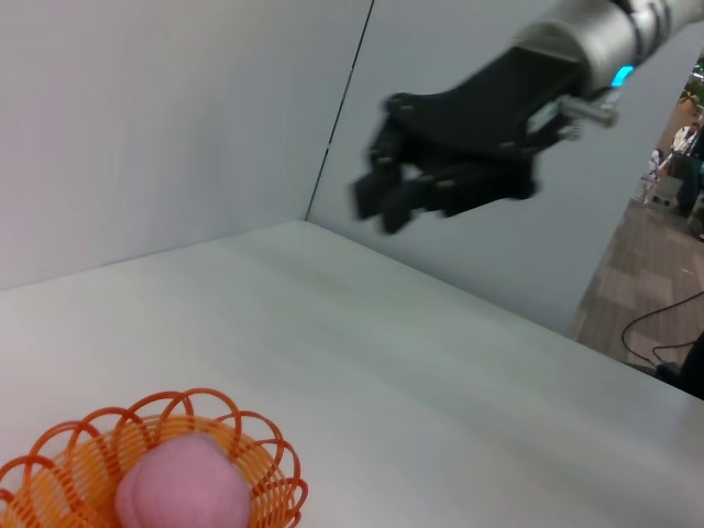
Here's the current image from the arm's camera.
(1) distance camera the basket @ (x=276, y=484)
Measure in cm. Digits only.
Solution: 37.5
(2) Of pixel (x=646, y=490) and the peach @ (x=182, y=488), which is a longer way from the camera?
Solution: pixel (x=646, y=490)
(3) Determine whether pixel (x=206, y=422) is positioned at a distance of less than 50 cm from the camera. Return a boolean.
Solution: true
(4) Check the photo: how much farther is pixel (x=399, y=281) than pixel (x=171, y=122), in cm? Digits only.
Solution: 22.7
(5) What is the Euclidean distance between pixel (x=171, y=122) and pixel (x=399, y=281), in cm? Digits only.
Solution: 35.2
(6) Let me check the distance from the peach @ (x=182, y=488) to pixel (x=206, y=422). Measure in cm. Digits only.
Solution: 9.1
